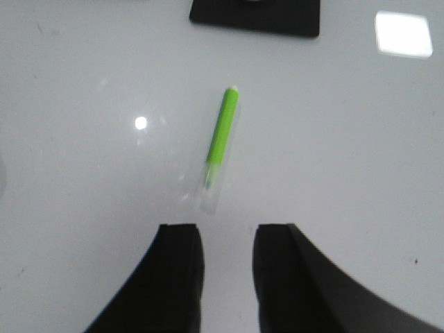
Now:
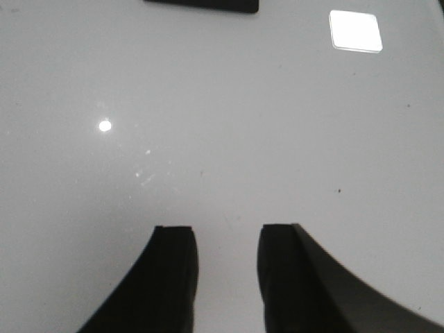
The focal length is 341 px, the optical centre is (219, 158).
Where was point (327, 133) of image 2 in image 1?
[400, 187]
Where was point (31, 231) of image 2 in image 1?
[60, 292]
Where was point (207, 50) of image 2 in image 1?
[260, 81]
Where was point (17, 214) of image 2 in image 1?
[47, 270]
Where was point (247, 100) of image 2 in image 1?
[304, 142]
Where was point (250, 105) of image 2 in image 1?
[308, 148]
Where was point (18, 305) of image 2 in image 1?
out of view
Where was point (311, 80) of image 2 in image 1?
[380, 120]
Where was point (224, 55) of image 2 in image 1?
[279, 87]
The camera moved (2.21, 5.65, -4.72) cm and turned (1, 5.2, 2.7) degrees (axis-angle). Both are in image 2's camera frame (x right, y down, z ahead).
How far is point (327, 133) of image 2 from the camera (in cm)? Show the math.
Match in image 1: (400, 187)
Lens distortion: small
Corrected for the turn = (400, 187) rotated by (-1, -5.2, -2.7) degrees = (364, 184)
Shift in y = 184 - 133 = 51 px
Pixels from centre = 184 - 158 = 26 px
Depth = (focal length * move down - pixels from centre * move ahead) / shift = (341 * 5.65 - 26 * (-4.72)) / 51 = (1926.65 - (-122.72)) / 51 = 2049.37 / 51 = 40.2 cm
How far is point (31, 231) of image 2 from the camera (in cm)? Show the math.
Match in image 1: (60, 292)
Lens distortion: small
Corrected for the turn = (60, 292) rotated by (-1, -5.2, -2.7) degrees = (26, 314)
Shift in y = 314 - 231 = 83 px
Pixels from centre = 314 - 158 = 156 px
Depth = (focal length * move down - pixels from centre * move ahead) / shift = (341 * 5.65 - 156 * (-4.72)) / 83 = (1926.65 - (-736.32)) / 83 = 2662.97 / 83 = 32.1 cm
